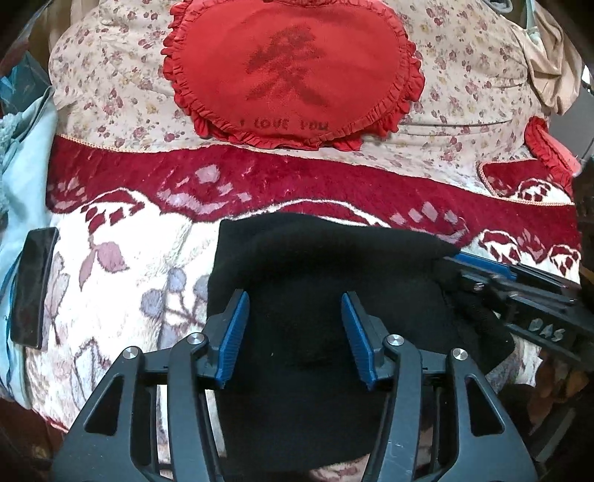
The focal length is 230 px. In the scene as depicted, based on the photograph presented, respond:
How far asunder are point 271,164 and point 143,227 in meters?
0.161

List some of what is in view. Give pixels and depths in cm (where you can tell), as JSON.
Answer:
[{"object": "red heart-shaped cushion", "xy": [293, 71], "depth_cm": 24.4}, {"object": "black pants", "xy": [316, 282], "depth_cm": 13.2}, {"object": "floral blanket", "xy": [123, 282], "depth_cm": 15.6}, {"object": "dark phone", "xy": [33, 286]}]

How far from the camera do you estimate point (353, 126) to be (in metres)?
0.324

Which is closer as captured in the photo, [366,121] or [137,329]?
[137,329]

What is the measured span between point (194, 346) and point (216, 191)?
17.8cm

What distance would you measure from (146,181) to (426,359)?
308 millimetres

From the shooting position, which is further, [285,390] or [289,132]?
[289,132]

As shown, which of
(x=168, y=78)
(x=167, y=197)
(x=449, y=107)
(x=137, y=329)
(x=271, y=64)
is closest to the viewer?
(x=137, y=329)

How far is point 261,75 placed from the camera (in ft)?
0.806

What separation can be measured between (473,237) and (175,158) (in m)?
0.401

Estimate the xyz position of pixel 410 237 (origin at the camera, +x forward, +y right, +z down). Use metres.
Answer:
(0.146, 0.081, -0.004)

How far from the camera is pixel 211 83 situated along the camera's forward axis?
0.251 meters

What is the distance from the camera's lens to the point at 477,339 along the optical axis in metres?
0.114

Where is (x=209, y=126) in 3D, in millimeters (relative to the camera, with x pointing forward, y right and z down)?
(341, -148, -203)

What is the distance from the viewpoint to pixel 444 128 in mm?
375

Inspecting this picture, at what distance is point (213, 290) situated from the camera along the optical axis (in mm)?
129

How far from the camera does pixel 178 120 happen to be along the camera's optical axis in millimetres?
358

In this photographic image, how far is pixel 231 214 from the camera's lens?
0.669 feet
